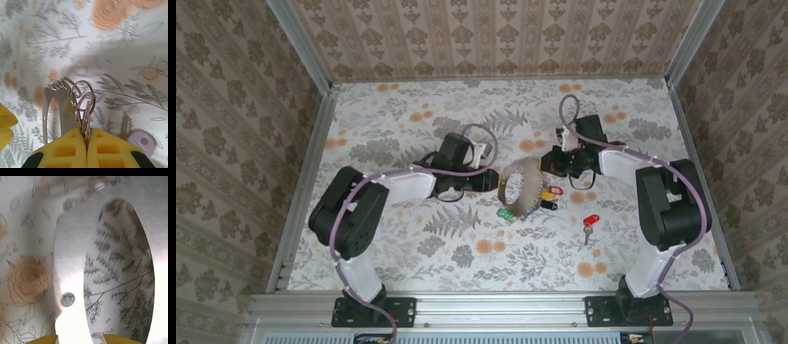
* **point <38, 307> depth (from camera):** 5.4 in.
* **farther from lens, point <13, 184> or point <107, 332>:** Point <107, 332>.
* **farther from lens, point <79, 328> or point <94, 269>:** Point <94, 269>.
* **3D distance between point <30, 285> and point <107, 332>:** 2.8 in.
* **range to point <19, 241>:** 5.4 in.
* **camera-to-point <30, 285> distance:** 5.4 in.
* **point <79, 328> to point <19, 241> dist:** 2.5 in.
